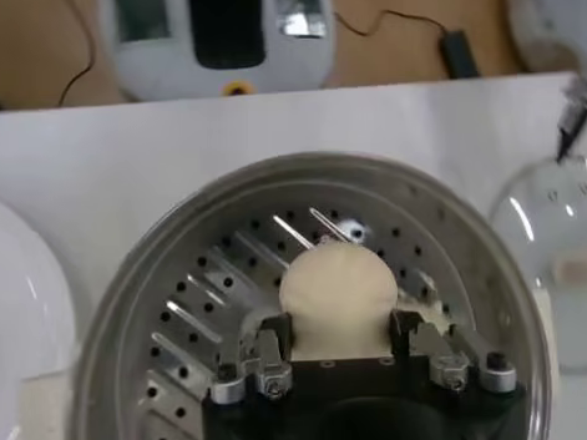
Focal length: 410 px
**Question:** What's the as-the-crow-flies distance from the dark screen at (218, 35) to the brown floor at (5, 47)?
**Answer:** ~60.0 cm.

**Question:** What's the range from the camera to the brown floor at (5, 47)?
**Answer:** ~110.0 cm.

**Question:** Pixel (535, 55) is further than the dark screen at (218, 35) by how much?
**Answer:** ~43.1 cm.

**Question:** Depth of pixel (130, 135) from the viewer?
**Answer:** ~44.3 cm.

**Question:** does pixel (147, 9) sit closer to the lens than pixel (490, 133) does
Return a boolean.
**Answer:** False

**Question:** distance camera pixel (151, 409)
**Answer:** ~29.0 cm.

